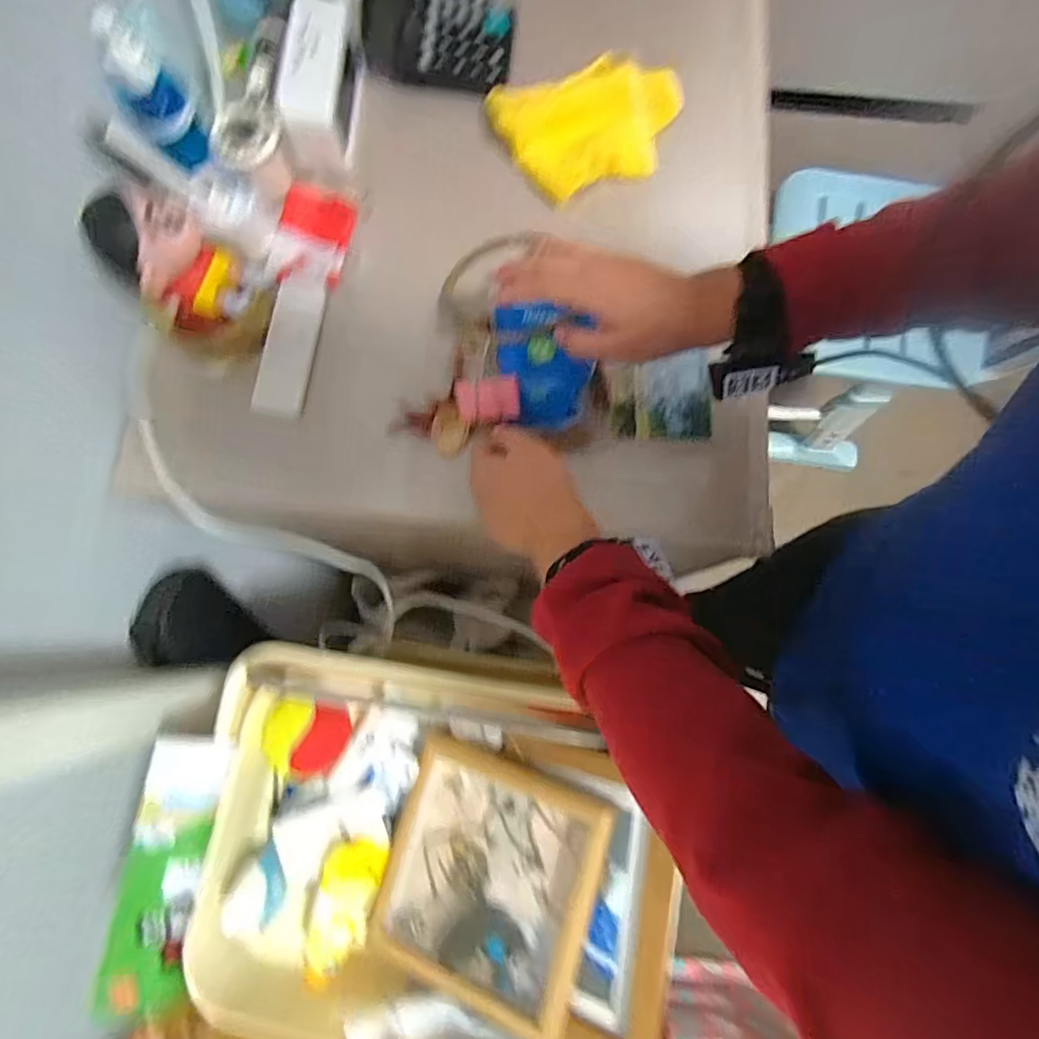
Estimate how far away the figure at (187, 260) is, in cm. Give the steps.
Edge pixels: (86, 201), (263, 346)
True span ≈ 18.4 cm
Span in pixels = √((263 − 86)² + (346 − 201)²) = 229 px
Focal length ≈ 550 px
Distance = focal length × true span / span in pixels = 550 × 18.4 / 229 = 44.2 cm
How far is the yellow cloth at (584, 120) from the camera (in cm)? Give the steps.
Edge pixels: (497, 139), (681, 82)
True span ≈ 18.4 cm
Span in pixels = √((681 − 497)² + (139 − 82)²) = 193 px
Distance = focal length × true span / span in pixels = 550 × 18.4 / 193 = 52.4 cm
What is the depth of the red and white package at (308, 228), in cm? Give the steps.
Edge pixels: (308, 183), (281, 280)
True span ≈ 9.2 cm
Span in pixels = √((308 − 281)² + (280 − 183)²) = 101 px
Distance = focal length × true span / span in pixels = 550 × 9.2 / 101 = 50.1 cm
